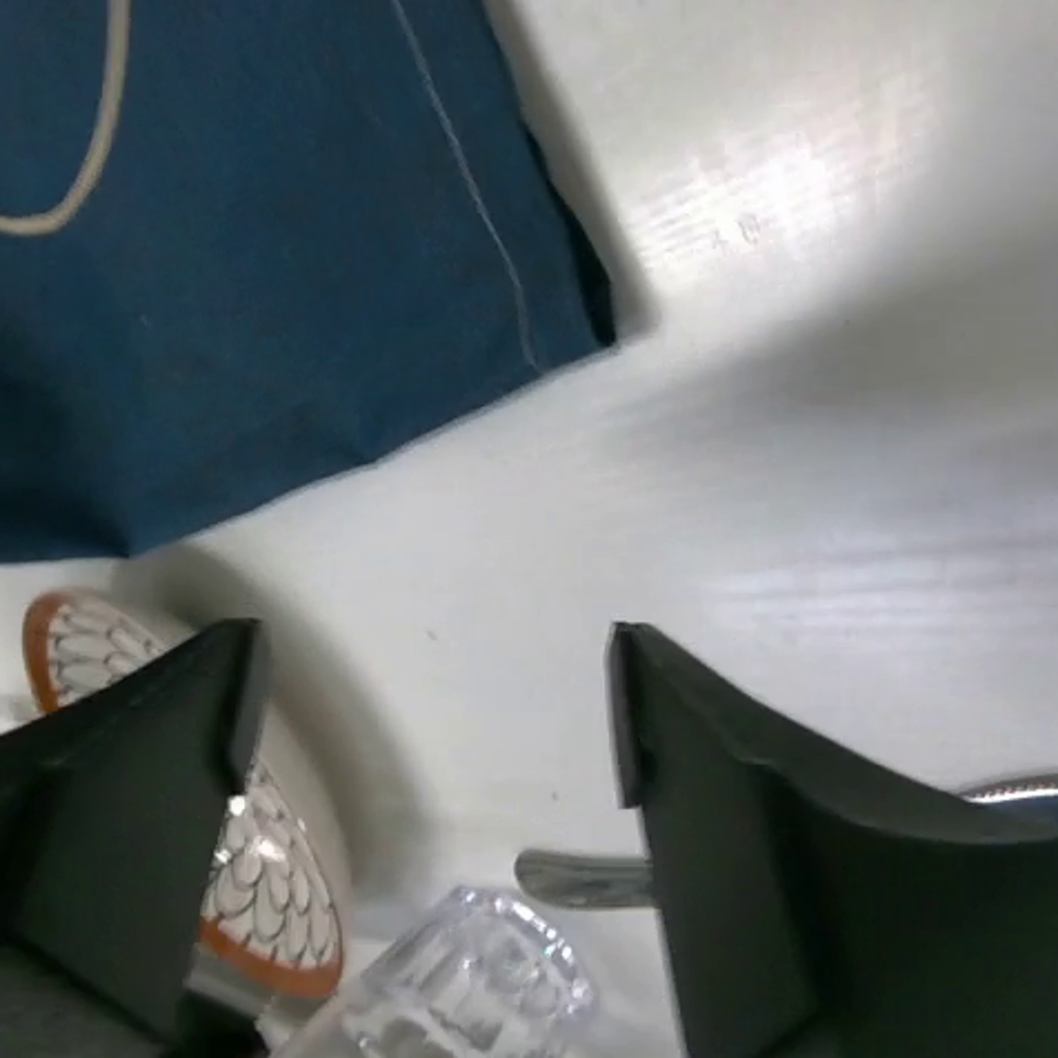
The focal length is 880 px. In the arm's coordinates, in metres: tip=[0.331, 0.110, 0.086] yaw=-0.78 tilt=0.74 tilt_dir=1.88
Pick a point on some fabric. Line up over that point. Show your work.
Fabric: at (105, 272)
Where the gripper would land: (644, 484)
Error right in the image: about -0.193 m
Error up in the image: about 0.017 m
Image right, in the arm's axes = (cos(yaw), sin(yaw)) = (cos(-0.78), sin(-0.78)) = (0.711, -0.703)
Image up, in the arm's axes = (-sin(yaw), cos(yaw)) = (0.703, 0.711)
Move = error right * image right + error up * image up = -0.193 * (0.711, -0.703) + 0.017 * (0.703, 0.711) = (-0.125, 0.148) m
New position = tip + move = (0.331, 0.110) + (-0.125, 0.148) = (0.206, 0.258) m
Distance to move = sqrt((-0.125)^2 + 0.148^2) = 0.194 m
Already lined up (within 0.02 m)? 0.194 >= 0.02, so no
